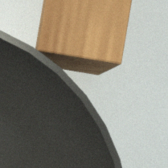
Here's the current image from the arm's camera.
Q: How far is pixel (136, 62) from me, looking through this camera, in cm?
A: Approx. 23.7 cm.
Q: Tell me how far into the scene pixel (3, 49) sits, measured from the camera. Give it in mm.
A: Approx. 186 mm.
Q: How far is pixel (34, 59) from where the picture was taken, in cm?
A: Approx. 18.0 cm.
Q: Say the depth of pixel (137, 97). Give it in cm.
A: Approx. 23.5 cm.
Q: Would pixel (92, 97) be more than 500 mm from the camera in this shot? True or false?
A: False.
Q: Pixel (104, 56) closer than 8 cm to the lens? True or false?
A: False.
